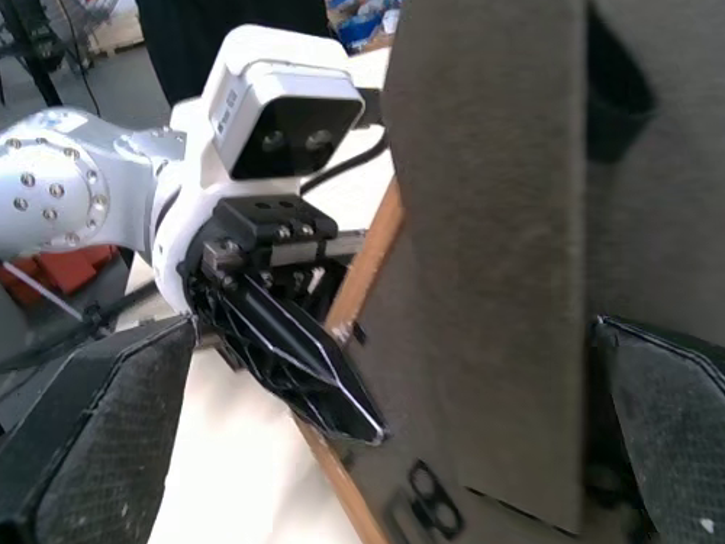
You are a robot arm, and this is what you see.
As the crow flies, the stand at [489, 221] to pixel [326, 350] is 8 cm.
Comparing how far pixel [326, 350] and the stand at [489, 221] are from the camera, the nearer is the stand at [489, 221].
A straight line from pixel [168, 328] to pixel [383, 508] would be 11 cm long.
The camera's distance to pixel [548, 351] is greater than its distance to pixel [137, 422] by 3 cm.
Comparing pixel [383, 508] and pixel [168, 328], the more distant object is pixel [383, 508].
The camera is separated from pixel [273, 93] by 17 cm.
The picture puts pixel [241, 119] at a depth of 18 cm.
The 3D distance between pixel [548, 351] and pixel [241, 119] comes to 12 cm.
